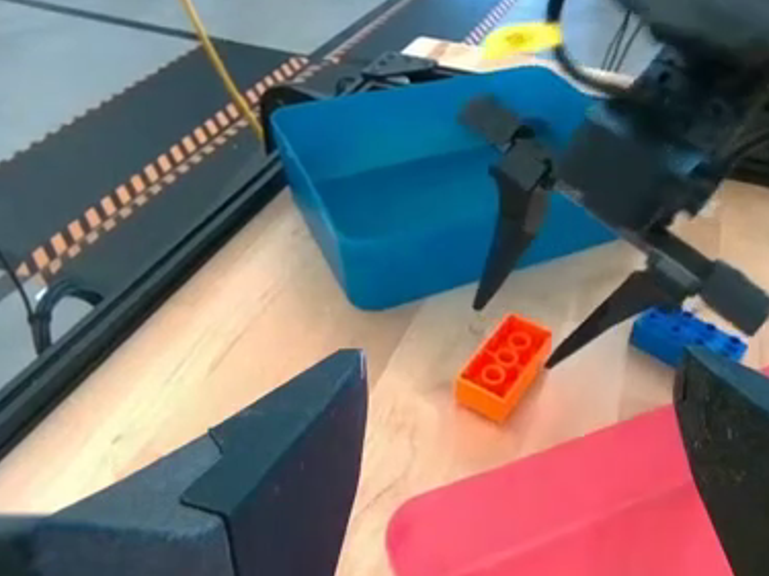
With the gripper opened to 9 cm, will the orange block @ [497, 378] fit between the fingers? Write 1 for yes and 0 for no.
1
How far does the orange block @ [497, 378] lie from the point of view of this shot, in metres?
0.385 m
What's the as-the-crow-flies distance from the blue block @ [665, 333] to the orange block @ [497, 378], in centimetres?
11.1 cm
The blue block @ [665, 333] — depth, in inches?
16.2 in
